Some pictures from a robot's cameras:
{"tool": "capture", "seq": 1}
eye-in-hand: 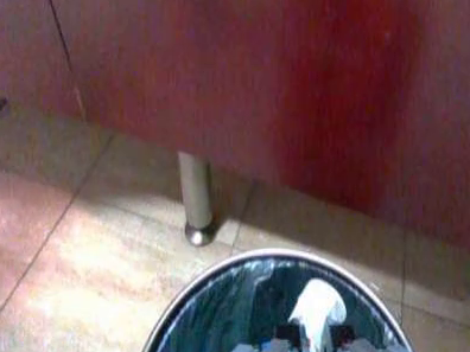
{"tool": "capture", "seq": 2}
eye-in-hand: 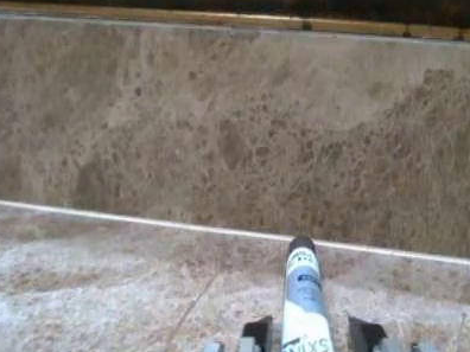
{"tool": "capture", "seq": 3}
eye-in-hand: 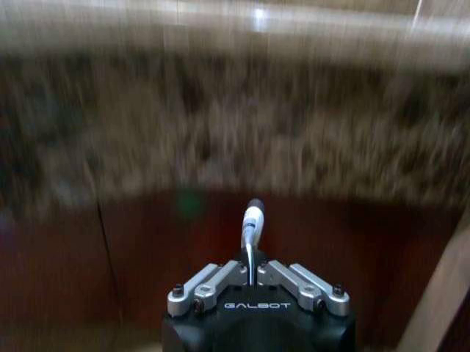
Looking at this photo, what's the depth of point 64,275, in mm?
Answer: I'd say 565 millimeters.
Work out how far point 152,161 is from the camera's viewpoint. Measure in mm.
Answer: Point 152,161 sits about 402 millimeters away.
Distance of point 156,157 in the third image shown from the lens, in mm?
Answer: Roughly 402 millimeters.
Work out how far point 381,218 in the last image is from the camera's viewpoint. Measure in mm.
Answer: 469 millimeters or so.
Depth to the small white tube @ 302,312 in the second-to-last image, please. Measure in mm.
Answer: 209 millimeters, roughly.
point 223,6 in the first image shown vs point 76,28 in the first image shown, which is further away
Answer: It's point 76,28 in the first image shown.
